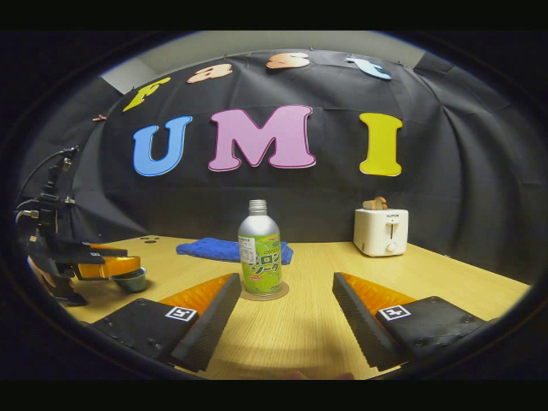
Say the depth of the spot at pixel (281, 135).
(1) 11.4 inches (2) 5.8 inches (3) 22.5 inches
3
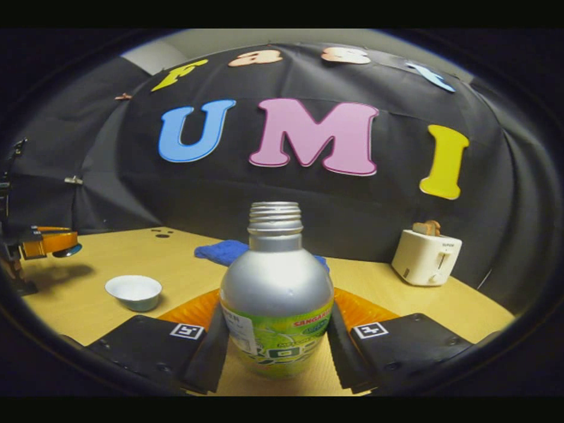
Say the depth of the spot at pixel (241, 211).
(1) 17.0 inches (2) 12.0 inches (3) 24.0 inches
3
